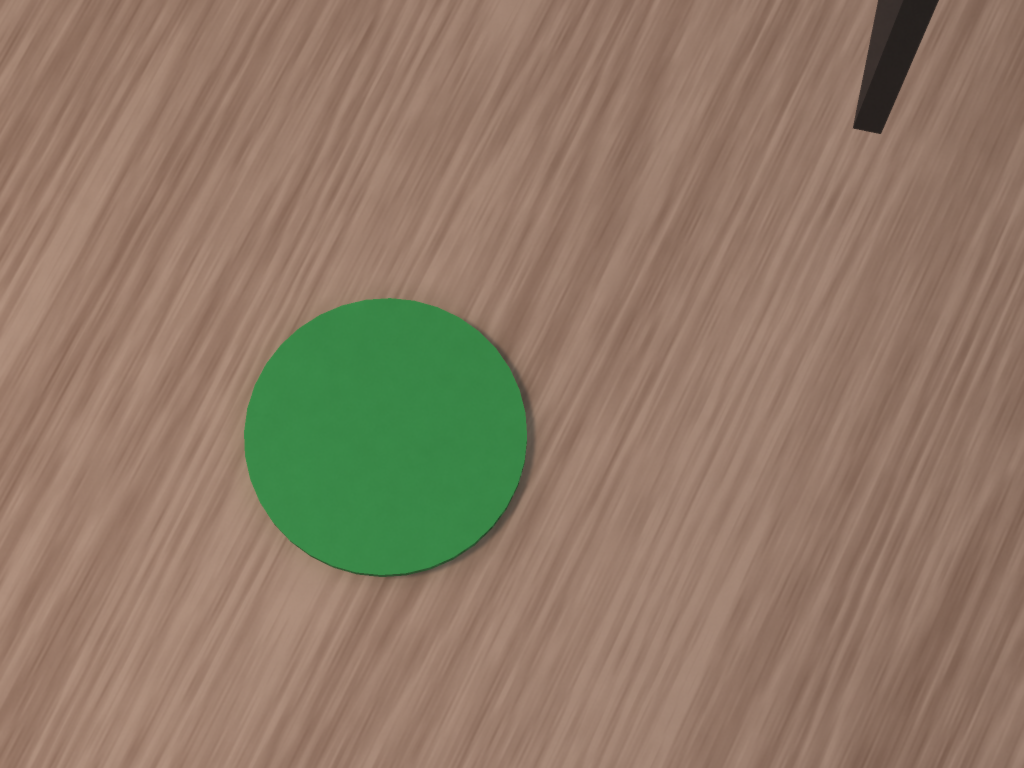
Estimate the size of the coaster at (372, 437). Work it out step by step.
True size ≈ 8.7 cm
Opposite edges: (244, 437), (526, 437)
Apparent size = 526 − 244 = 282 px
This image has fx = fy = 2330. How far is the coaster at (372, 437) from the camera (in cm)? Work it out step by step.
Distance from the camera = focal length × true size / apparent size = 2330 × 8.7 / 282 = 71.9 cm
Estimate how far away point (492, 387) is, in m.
0.72
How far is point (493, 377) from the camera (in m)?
0.72
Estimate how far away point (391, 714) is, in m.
0.70
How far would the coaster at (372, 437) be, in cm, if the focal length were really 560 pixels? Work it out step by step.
Distance from the camera = focal length × true size / apparent size = 560 × 8.7 / 282 = 17.3 cm
